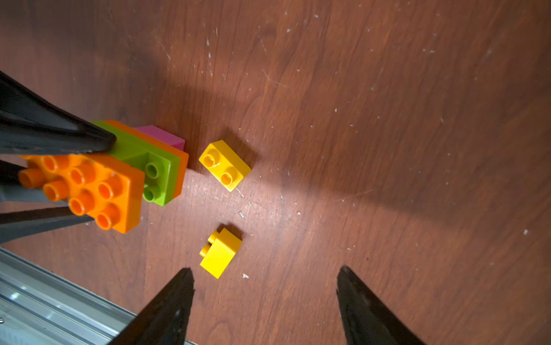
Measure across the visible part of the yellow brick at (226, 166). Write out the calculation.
Actual span ≈ 3.0 cm
Edges: (207, 147), (241, 181)
Span in the image = √((241 - 207)² + (181 - 147)²) = 48 px
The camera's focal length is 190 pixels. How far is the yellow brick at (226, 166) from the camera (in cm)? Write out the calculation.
Distance = focal length · actual span / span in the image = 190 · 3.0 / 48 = 11.9 cm
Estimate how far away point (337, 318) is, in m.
0.160
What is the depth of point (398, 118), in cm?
11.8
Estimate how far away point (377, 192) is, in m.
0.130
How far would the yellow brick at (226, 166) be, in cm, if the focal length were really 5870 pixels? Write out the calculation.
Distance = focal length · actual span / span in the image = 5870 · 3.0 / 48 = 366.9 cm
